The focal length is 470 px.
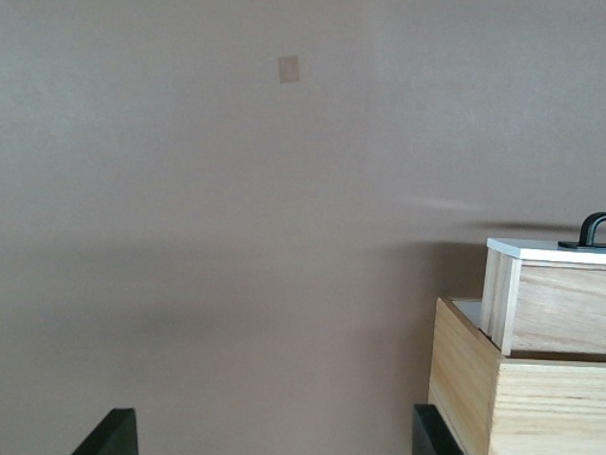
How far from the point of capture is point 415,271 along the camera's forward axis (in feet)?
1.91

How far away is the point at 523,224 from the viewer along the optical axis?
0.57 metres

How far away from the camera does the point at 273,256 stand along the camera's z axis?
58.3 cm

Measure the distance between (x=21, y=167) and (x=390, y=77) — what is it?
18.15 inches

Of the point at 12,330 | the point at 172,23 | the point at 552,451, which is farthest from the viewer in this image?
the point at 12,330

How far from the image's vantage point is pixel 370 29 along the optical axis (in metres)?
0.54

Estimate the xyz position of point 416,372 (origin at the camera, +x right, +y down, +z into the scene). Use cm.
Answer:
(14.9, 19.0, 60.2)

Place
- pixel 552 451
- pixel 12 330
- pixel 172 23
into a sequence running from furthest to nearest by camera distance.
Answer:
pixel 12 330 → pixel 172 23 → pixel 552 451

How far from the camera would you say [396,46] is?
54.4 centimetres

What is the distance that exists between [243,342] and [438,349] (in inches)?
9.67

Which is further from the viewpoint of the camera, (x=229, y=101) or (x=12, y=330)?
(x=12, y=330)

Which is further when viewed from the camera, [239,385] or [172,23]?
[239,385]

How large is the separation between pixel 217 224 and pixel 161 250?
0.257ft

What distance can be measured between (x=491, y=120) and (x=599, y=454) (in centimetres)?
36.3

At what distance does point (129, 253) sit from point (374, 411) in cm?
37.9

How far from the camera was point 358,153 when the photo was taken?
0.56m

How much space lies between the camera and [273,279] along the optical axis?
0.59 metres

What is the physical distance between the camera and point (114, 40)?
0.55m

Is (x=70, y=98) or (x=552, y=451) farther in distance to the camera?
(x=70, y=98)

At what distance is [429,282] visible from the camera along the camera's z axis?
58.5 centimetres

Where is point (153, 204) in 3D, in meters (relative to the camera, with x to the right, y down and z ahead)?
(-0.184, -0.029, 0.577)

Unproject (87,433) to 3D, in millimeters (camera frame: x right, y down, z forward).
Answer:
(-292, 279, 622)

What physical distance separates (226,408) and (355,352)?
7.40 inches
